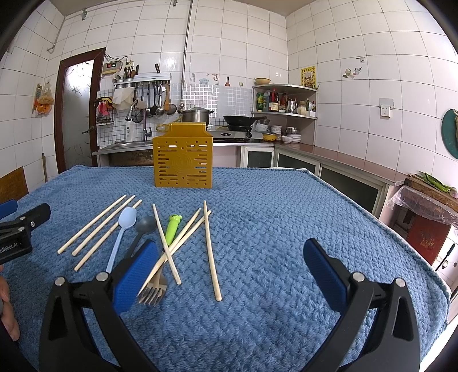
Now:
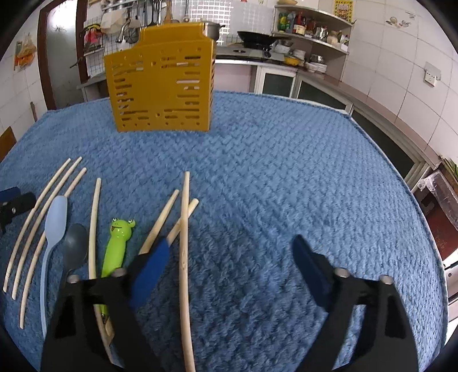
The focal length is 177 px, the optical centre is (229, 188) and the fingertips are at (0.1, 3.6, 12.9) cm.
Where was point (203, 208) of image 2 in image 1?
[213, 213]
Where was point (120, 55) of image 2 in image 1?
[163, 140]
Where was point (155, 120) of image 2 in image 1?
[181, 181]
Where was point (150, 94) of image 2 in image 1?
[179, 165]
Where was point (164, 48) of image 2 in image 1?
[188, 140]
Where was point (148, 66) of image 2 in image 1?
[179, 149]
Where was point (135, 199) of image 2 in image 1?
[178, 212]
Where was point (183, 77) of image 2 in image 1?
[198, 157]
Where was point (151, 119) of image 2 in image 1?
[179, 180]
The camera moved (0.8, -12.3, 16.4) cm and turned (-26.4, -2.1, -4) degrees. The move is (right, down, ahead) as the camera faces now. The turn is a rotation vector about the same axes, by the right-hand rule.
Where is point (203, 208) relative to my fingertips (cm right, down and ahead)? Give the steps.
In image 1: (213, 213)
Lens distortion: small
With the camera's turn undone = (213, 213) rotated by (26.4, 2.1, 4) degrees = (220, 128)
Parallax in y = 128 - 208 = -80 px
Pixels from centre = 128 - 188 = -60 px
Depth = (focal length × move down - pixels from centre × move ahead) / parallax = (177 × (-12.3) - (-60) × 16.4) / (-80) = (-2177.1 - (-984)) / (-80) = -1193.1 / (-80) = 14.9 cm
Right of the camera = (x - centre x) × depth / focal length = (203 - 229) × 14.9 / 177 = -2.2 cm
Down from the camera = (y - centre y) × depth / focal length = (208 - 188) × 14.9 / 177 = 1.7 cm
Offset = (right, down, depth) - fingertips = (-2.2, 1.7, 14.9) - (0.1, 3.6, 12.9) = (-2.3, -1.9, 2.0) cm
Between the fingers? no
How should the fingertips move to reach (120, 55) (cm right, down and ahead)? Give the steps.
In image 1: (163, 140)
Lens distortion: too large to triangulate
Depth ≈ 14.6 cm
Right of the camera ≈ -14.2 cm
Down from the camera ≈ -17.3 cm
Offset = (right, down, depth) - fingertips = (-14.2, -17.3, 14.6) - (0.1, 3.6, 12.9) = (-14.3, -20.9, 1.7) cm
Between the fingers? no
